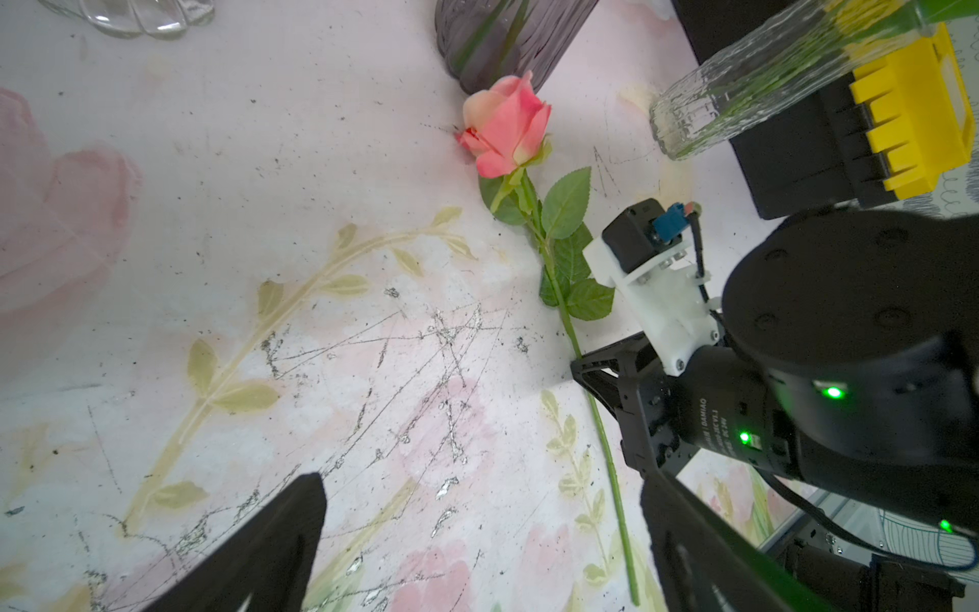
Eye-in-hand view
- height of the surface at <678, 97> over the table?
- Approx. 1.3 inches
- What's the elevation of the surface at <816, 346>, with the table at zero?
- Approx. 7.4 inches
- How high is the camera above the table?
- Approx. 9.2 inches
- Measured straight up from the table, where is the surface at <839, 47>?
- Approx. 6.1 inches
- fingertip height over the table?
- Approx. 5.6 inches
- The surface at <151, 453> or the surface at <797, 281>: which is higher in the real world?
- The surface at <797, 281>
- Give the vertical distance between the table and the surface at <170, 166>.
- Approx. 0.0 inches
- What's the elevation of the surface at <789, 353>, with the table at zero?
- Approx. 7.1 inches
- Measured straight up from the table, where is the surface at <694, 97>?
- Approx. 2.0 inches
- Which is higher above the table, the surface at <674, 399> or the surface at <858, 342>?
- The surface at <858, 342>
